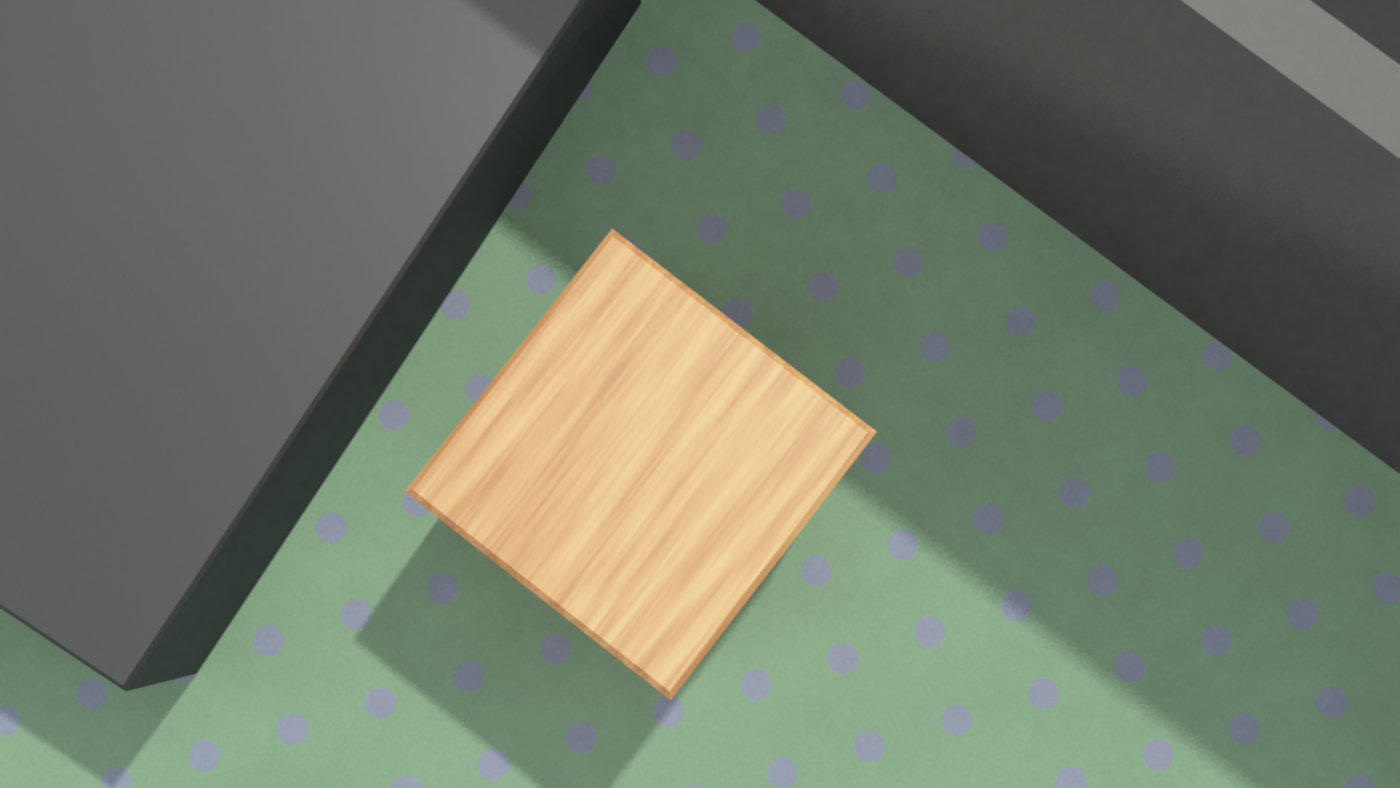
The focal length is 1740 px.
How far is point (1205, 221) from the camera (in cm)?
29.0
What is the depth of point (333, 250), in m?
0.300
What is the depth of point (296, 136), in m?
0.302
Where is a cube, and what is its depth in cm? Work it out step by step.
Pixel: (641, 463)
Endpoints: (537, 595), (744, 330)
Size in the image = √((744 - 537)² + (595 - 330)²) = 336 px
Physical size ≈ 5.5 cm
Distance from the camera = focal length × physical size / size in the image = 1740 × 5.5 / 336 = 28.5 cm
